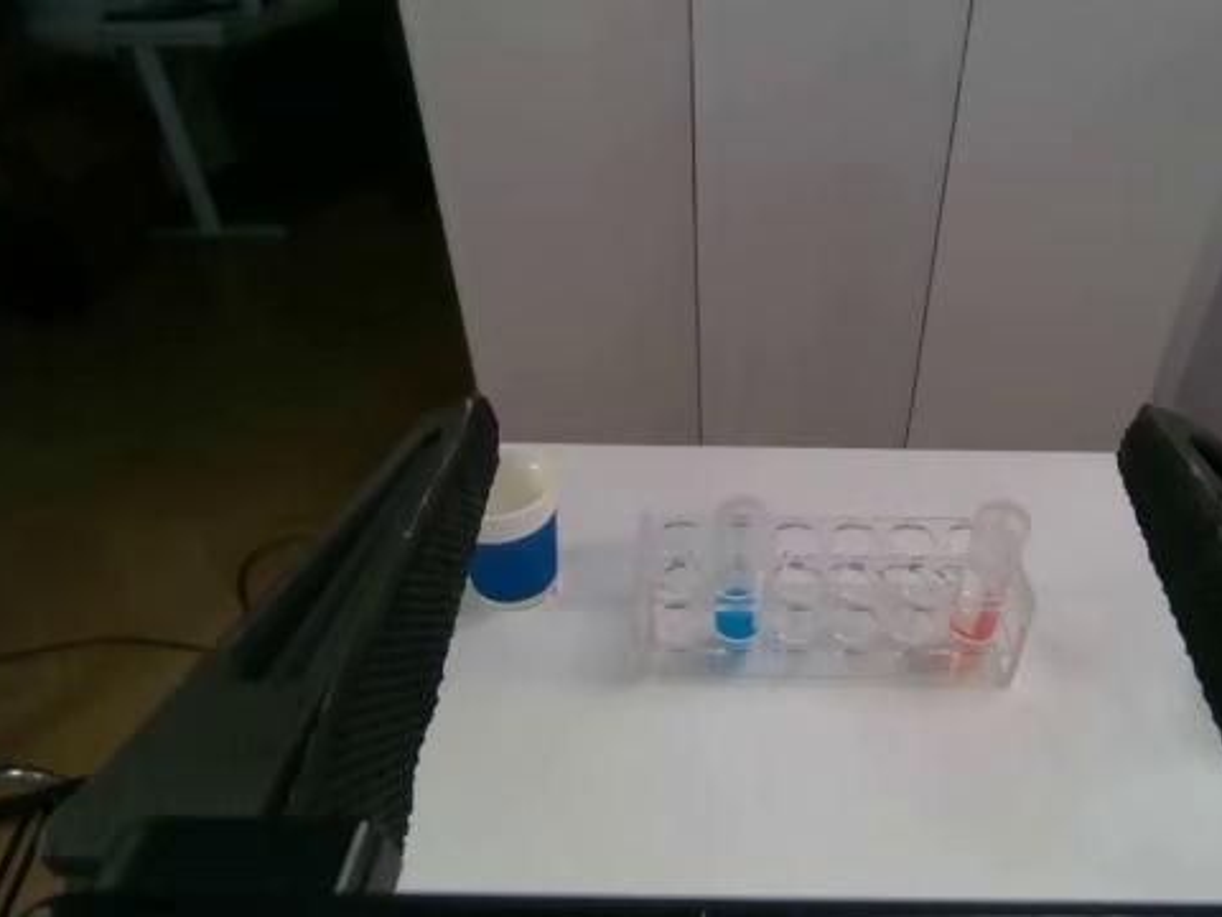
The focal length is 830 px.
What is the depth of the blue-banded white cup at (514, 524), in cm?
56.0
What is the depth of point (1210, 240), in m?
1.074
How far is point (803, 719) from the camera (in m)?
0.491
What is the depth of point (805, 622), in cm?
49.6
